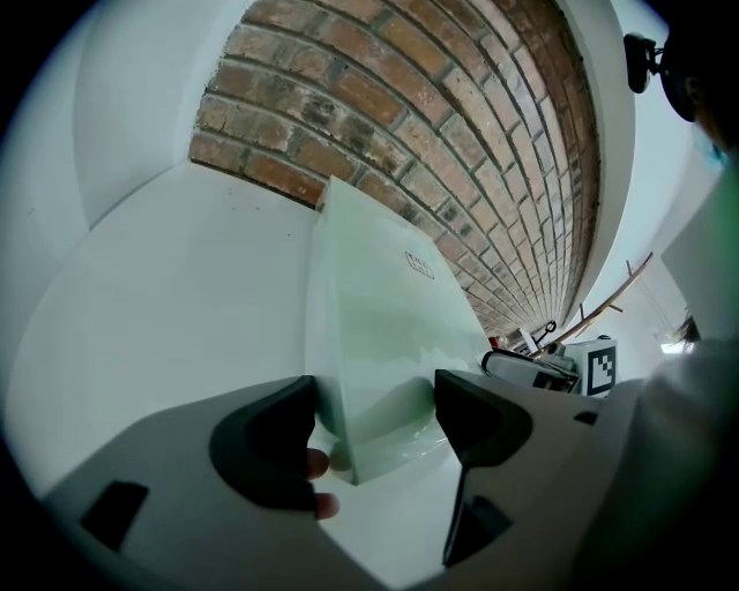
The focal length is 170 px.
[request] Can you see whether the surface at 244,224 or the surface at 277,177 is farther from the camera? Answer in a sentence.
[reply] Comparing how far the surface at 244,224 and the surface at 277,177 are from the camera, the farther is the surface at 277,177.
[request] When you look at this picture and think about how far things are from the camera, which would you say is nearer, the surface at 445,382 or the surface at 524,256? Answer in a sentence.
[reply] Measured from the camera, the closer of the surface at 445,382 and the surface at 524,256 is the surface at 445,382.
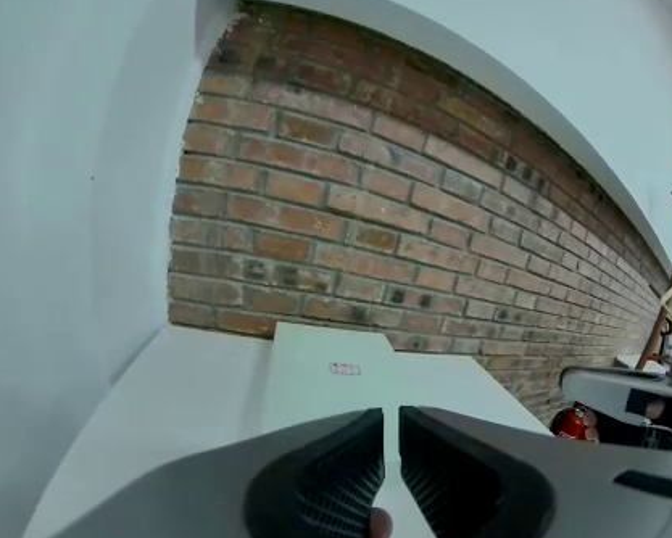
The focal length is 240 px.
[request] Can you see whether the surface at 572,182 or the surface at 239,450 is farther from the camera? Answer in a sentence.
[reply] Comparing how far the surface at 572,182 and the surface at 239,450 are from the camera, the farther is the surface at 572,182.
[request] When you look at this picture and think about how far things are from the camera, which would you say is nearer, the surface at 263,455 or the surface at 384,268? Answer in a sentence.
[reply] Measured from the camera, the closer of the surface at 263,455 and the surface at 384,268 is the surface at 263,455.
